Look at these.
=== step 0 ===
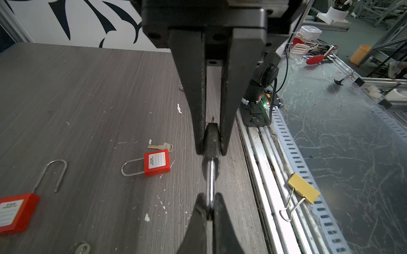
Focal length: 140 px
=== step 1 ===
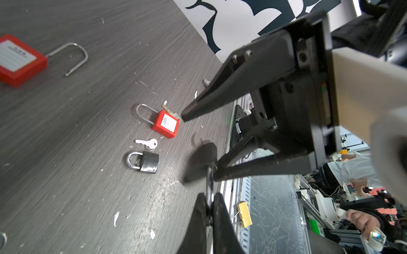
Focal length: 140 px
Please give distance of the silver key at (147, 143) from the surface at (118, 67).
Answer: ~14.9 cm
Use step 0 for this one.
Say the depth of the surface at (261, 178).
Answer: ~30.0 cm
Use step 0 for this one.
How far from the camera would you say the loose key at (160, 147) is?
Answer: ~31.1 cm
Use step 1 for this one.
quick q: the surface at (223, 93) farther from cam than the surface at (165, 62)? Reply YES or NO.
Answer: NO
